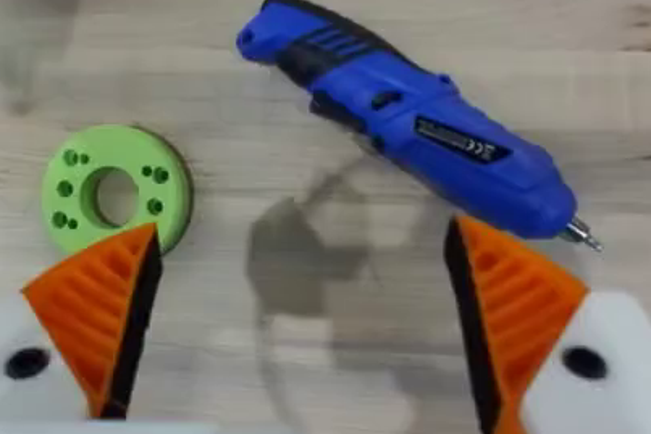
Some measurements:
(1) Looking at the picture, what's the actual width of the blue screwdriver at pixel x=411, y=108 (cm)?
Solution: 5.2 cm
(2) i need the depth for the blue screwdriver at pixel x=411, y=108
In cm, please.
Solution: 31.0 cm
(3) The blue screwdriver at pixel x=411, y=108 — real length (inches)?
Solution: 8.8 in
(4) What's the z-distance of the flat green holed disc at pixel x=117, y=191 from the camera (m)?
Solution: 0.374 m
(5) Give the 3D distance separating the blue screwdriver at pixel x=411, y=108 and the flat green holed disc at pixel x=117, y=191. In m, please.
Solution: 0.189 m
